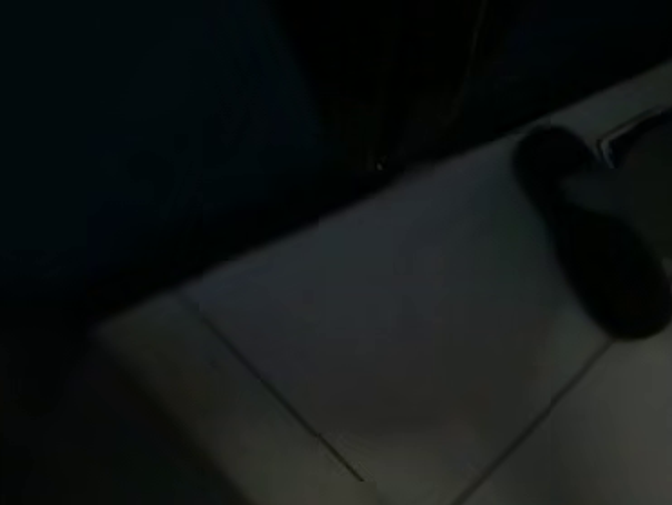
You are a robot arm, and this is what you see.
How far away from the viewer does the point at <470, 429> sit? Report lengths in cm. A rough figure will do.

60

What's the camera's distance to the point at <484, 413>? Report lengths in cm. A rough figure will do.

60

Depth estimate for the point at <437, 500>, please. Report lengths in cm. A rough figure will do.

60

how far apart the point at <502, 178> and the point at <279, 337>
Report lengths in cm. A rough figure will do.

23

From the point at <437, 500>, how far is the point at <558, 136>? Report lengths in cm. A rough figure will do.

32

